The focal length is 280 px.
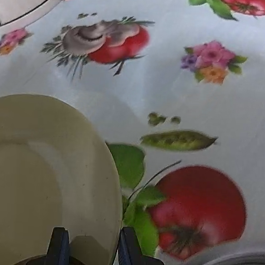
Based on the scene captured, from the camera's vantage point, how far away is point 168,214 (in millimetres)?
180

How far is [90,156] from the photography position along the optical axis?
0.13 m

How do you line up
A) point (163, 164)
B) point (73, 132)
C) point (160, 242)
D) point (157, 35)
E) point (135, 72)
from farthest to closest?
1. point (157, 35)
2. point (135, 72)
3. point (163, 164)
4. point (160, 242)
5. point (73, 132)

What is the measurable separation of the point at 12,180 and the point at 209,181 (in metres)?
0.13

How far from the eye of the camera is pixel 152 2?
1.000ft

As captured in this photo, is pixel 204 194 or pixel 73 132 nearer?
pixel 73 132

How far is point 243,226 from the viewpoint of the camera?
0.543ft

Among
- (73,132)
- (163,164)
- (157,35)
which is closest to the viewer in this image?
(73,132)

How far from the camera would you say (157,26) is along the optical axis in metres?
0.28

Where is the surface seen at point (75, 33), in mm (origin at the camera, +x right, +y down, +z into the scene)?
(-61, -113, 299)

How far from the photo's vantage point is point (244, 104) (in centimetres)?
21.2

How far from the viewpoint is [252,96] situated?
214mm

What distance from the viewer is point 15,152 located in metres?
0.15

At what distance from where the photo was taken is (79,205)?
12.9 cm

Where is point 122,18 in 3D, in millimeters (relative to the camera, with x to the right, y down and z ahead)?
(-8, -128, 297)

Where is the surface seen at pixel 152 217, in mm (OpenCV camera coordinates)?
(14, 57, 180)

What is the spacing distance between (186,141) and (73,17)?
0.717 feet

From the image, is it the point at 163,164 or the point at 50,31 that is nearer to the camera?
the point at 163,164

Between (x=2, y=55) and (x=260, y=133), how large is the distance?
0.30 m

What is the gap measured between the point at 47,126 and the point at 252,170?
0.458 ft

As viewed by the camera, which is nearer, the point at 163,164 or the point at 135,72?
the point at 163,164

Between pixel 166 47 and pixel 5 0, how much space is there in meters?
0.21

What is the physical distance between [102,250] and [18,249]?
0.165 feet
